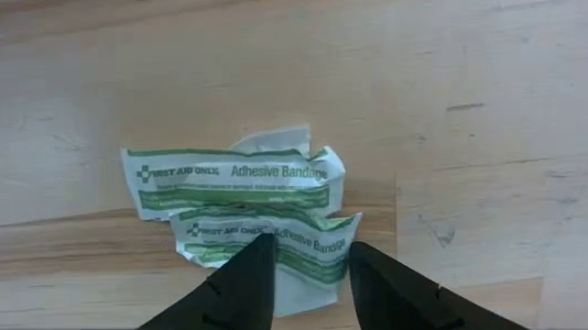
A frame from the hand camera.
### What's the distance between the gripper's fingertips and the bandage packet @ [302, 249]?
0.5 centimetres

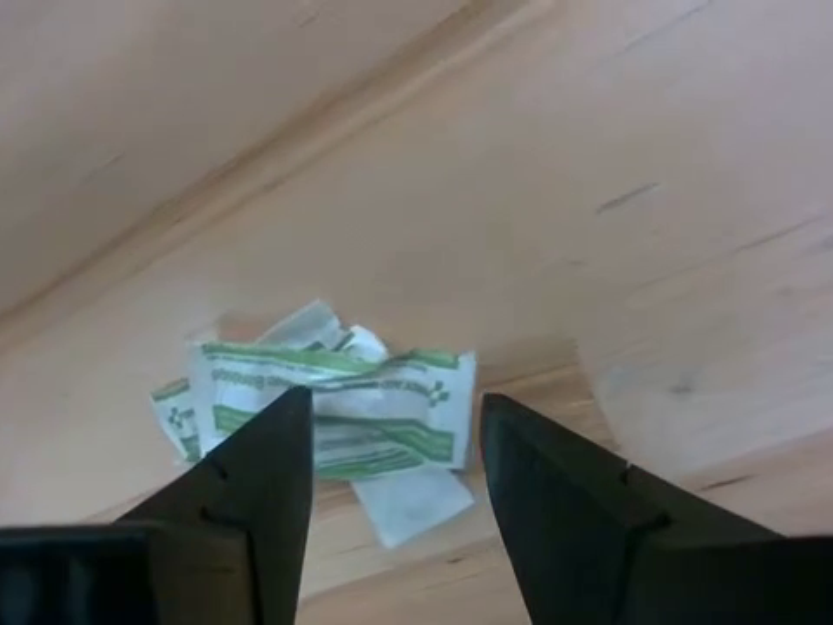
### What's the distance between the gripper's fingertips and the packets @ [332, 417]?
1.8 centimetres

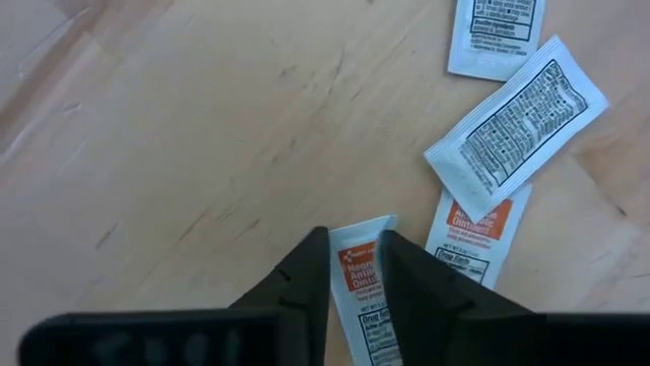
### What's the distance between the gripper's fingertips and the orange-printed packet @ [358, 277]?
1.2 centimetres

